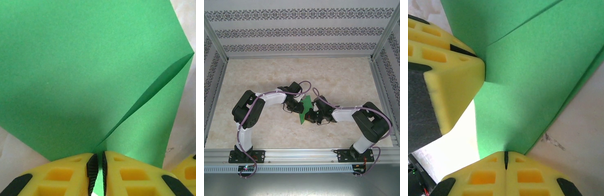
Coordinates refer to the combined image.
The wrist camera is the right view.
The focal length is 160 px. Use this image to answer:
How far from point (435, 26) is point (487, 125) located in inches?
2.75

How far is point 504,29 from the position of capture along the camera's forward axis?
74 millimetres

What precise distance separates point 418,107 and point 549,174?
59 mm

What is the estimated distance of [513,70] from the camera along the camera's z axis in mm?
78

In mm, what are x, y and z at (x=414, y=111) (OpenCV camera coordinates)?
(-35, 5, 61)

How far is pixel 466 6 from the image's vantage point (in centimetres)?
8.6

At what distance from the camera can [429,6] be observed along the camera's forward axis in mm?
115

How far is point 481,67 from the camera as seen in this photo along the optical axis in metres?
0.085

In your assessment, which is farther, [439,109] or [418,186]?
[418,186]

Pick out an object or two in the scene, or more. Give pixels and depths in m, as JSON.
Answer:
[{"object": "paper", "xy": [538, 69], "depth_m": 0.068}]

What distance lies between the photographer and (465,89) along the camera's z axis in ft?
0.250

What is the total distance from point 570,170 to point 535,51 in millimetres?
56

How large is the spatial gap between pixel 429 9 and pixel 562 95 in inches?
4.40

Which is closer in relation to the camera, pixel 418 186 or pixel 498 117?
pixel 498 117

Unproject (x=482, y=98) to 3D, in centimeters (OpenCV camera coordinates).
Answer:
(-1.5, 0.0, 10.3)

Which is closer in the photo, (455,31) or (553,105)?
(553,105)

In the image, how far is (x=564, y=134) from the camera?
0.069 m

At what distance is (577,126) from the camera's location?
2.51 inches
